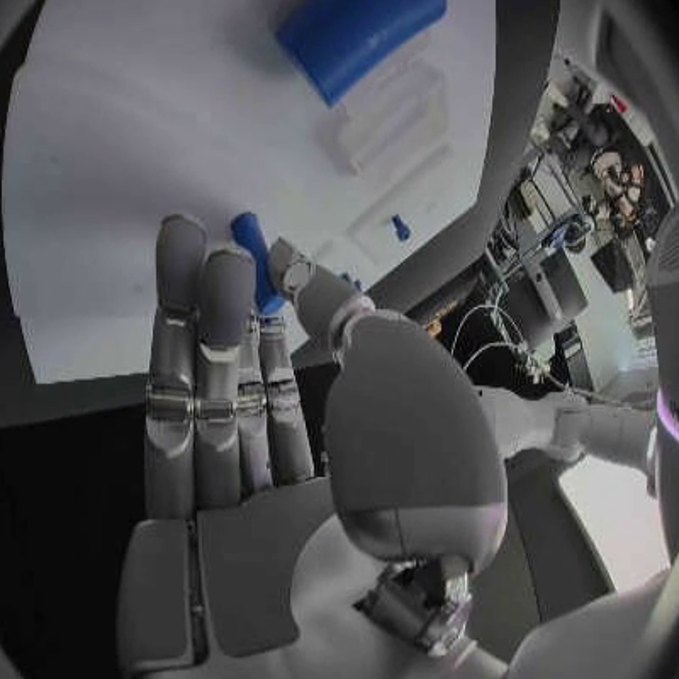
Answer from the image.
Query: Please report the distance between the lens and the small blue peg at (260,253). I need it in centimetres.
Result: 11cm.
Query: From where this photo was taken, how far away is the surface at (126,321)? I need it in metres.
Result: 0.12m.
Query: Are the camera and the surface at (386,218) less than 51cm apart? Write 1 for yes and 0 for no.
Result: 1
